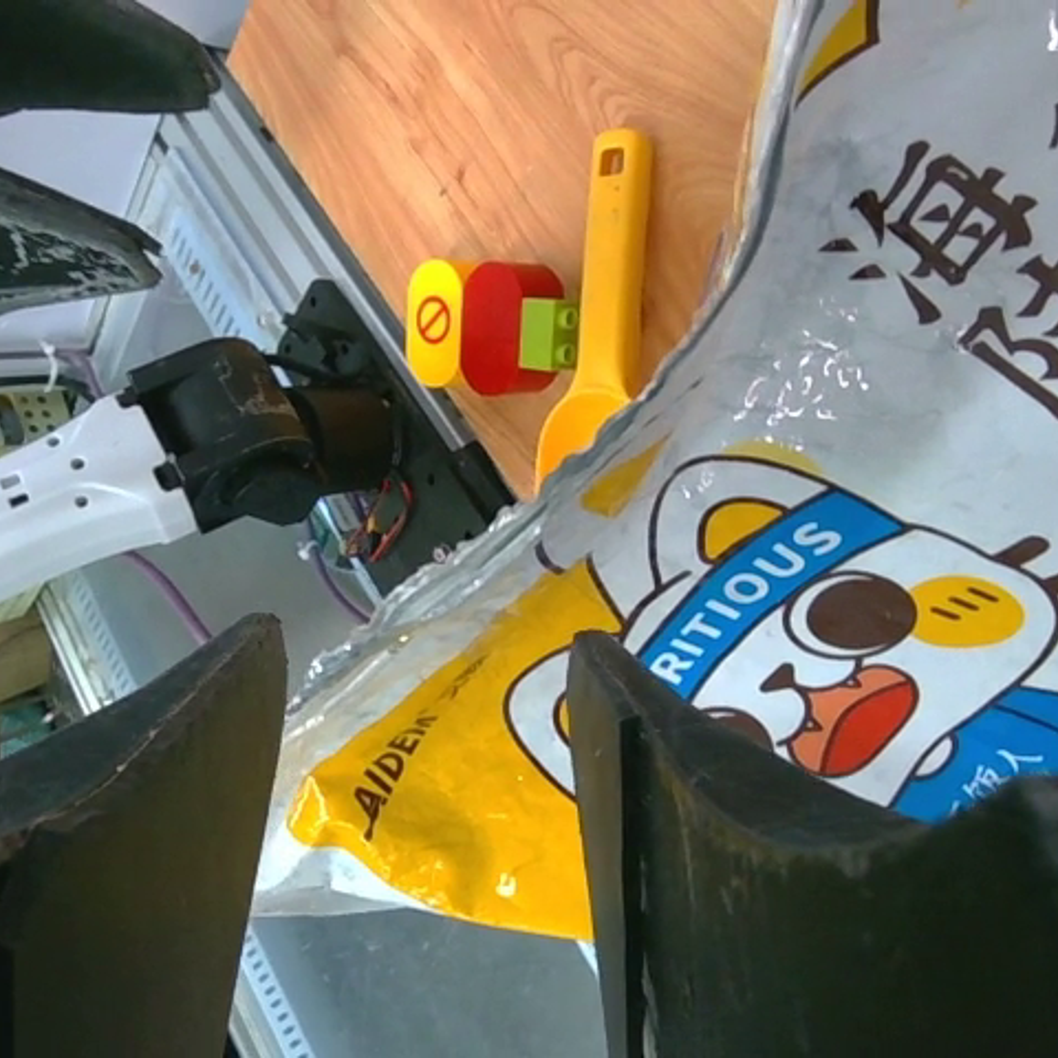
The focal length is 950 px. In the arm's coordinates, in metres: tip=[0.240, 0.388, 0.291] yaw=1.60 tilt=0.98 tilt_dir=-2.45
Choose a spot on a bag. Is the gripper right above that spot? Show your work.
Bag: pixel (973, 519)
Spot straight below the gripper: (658, 568)
Offset right in the picture ≈ 0.054 m
Offset up in the picture ≈ 0.013 m
Picture right, in the arm's axes = (cos(yaw), sin(yaw)) = (cos(1.60), sin(1.60)) = (-0.029, 1.000)
Picture up, in the arm's axes = (-sin(yaw), cos(yaw)) = (-1.000, -0.029)
Move = offset right × picture right + offset up × picture up = 0.054 × (-0.029, 1.000) + 0.013 × (-1.000, -0.029) = (-0.015, 0.054) m
Goal = tip + move = (0.240, 0.388) + (-0.015, 0.054) = (0.225, 0.442) m
Length of the move = √((-0.015)² + 0.054²) = 0.056 m
Lined up (within 0.02 m)? 0.056 ≥ 0.02, so no
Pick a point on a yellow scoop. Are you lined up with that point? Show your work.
Yellow scoop: pixel (602, 386)
Spot straight below the gripper: (658, 568)
Offset right in the picture ≈ -0.129 m
Offset up in the picture ≈ 0.035 m
Picture right, in the arm's axes = (cos(yaw), sin(yaw)) = (cos(1.60), sin(1.60)) = (-0.029, 1.000)
Picture up, in the arm's axes = (-sin(yaw), cos(yaw)) = (-1.000, -0.029)
Move = offset right × picture right + offset up × picture up = -0.129 × (-0.029, 1.000) + 0.035 × (-1.000, -0.029) = (-0.031, -0.130) m
Goal = tip + move = (0.240, 0.388) + (-0.031, -0.130) = (0.209, 0.258) m
Length of the move = √((-0.031)² + (-0.130)²) = 0.134 m
Lined up (within 0.02 m)? 0.134 ≥ 0.02, so no
